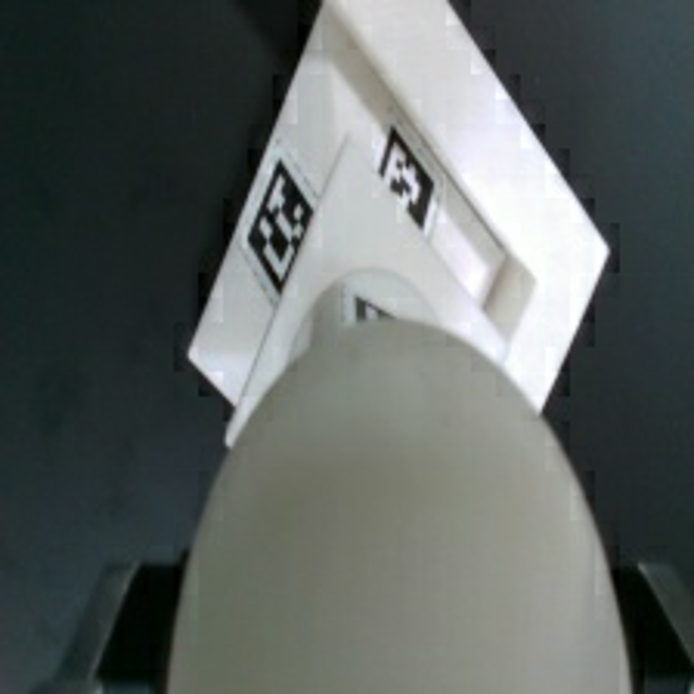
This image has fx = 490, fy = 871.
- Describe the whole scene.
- A large, smooth, pale rounded object fills the lower middle of the view, with dark gripper parts on either side of it. Beyond it are angular white parts bearing square coded markers, all set against a dark surface.
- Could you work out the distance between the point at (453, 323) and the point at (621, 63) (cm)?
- 11.4 centimeters.
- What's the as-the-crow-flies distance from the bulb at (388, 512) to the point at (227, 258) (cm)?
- 12.9 centimeters.
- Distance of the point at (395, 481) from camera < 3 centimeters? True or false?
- False.
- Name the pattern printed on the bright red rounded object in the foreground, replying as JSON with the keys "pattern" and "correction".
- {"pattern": null, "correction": "The rounded object in the foreground is not bright red; it is a plain off-white or greyish colour with no pattern visible on its large surface."}
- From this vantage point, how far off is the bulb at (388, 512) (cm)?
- 6.4 centimeters.
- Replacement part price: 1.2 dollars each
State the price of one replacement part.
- 1.2 dollars
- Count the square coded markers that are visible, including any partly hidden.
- Three, one partly hidden
